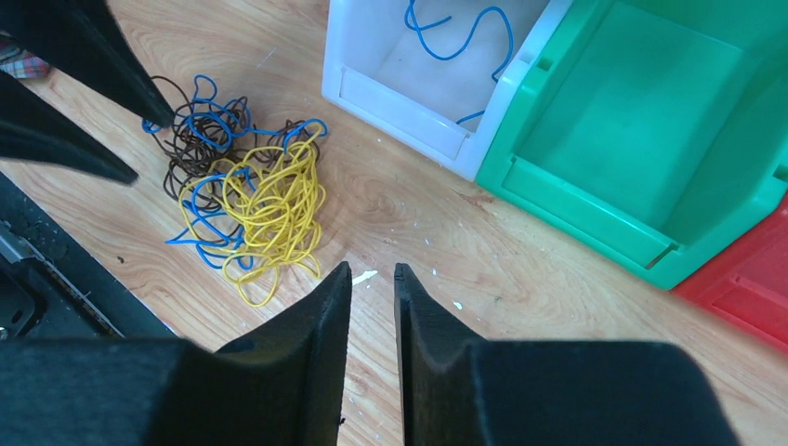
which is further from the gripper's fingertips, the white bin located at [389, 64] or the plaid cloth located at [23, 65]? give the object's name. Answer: The plaid cloth.
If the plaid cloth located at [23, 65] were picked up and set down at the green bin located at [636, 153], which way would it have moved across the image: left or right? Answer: Right.
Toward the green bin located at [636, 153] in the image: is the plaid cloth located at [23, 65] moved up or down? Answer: Down.
